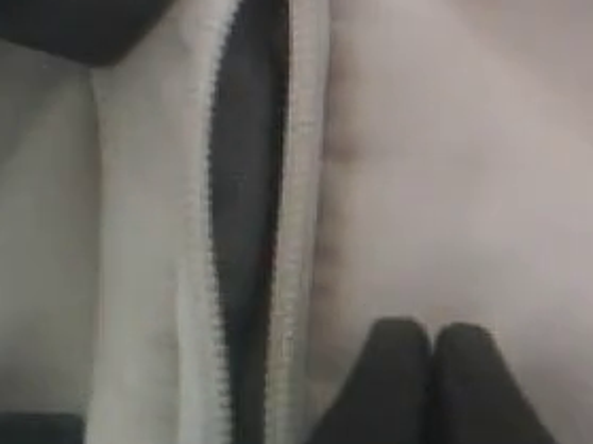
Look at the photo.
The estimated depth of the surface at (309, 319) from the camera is 5.9 inches.
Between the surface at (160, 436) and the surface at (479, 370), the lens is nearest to the surface at (479, 370).
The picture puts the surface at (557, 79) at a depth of 6.3 inches.
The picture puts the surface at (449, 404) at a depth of 3.8 inches.
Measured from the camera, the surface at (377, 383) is 4.0 inches away.
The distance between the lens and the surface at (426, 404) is 3.9 inches.
